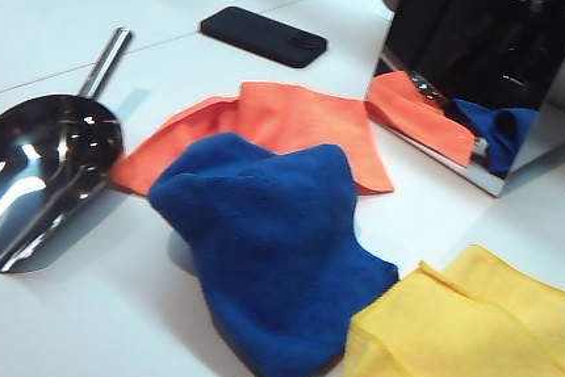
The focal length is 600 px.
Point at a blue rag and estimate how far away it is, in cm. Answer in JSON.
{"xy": [263, 218], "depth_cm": 43.8}
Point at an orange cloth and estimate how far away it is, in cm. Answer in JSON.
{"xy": [397, 104], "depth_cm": 67.1}
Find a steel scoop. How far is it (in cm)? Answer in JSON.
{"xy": [38, 163], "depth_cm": 51.2}
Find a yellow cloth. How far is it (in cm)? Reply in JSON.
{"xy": [473, 351], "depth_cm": 42.9}
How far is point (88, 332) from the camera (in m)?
0.43
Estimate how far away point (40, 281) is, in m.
0.46
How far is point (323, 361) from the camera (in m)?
0.42
